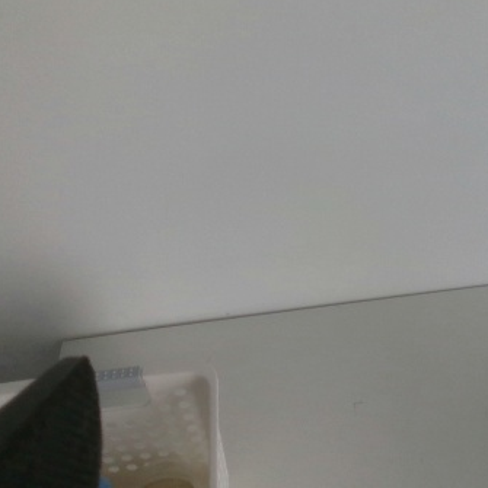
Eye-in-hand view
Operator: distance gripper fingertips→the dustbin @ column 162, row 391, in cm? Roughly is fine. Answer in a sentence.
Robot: It measures 38 centimetres.
